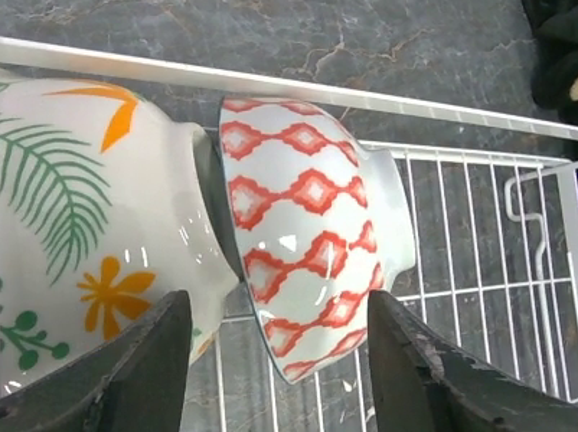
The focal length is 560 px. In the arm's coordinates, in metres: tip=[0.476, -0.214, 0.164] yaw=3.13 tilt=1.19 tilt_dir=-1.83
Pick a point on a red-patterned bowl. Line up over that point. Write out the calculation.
Red-patterned bowl: at (316, 202)
Going straight down, the gripper lands at: (226, 311)
Offset right in the picture ≈ 0.023 m
Offset up in the picture ≈ 0.034 m
Picture right, in the arm's axes = (cos(yaw), sin(yaw)) = (cos(3.13), sin(3.13)) = (-1.000, 0.012)
Picture up, in the arm's axes = (-sin(yaw), cos(yaw)) = (-0.012, -1.000)
Move = offset right × picture right + offset up × picture up = 0.023 × (-1.000, 0.012) + 0.034 × (-0.012, -1.000) = (-0.023, -0.034) m
Target = tip + move = (0.476, -0.214) + (-0.023, -0.034) = (0.453, -0.248) m
Length of the move = √((-0.023)² + (-0.034)²) = 0.041 m
Lined up before the move (within 0.02 m)? 0.041 ≥ 0.02, so no
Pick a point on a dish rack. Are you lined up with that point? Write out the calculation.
Dish rack: at (522, 291)
Going straight down, the gripper lands at: (226, 311)
Offset right in the picture ≈ 0.321 m
Offset up in the picture ≈ 0.041 m
Picture right, in the arm's axes = (cos(yaw), sin(yaw)) = (cos(3.13), sin(3.13)) = (-1.000, 0.012)
Picture up, in the arm's axes = (-sin(yaw), cos(yaw)) = (-0.012, -1.000)
Move = offset right × picture right + offset up × picture up = 0.321 × (-1.000, 0.012) + 0.041 × (-0.012, -1.000) = (-0.321, -0.037) m
Target = tip + move = (0.476, -0.214) + (-0.321, -0.037) = (0.155, -0.251) m
Length of the move = √((-0.321)² + (-0.037)²) = 0.323 m
Lined up (within 0.02 m)? 0.323 ≥ 0.02, so no
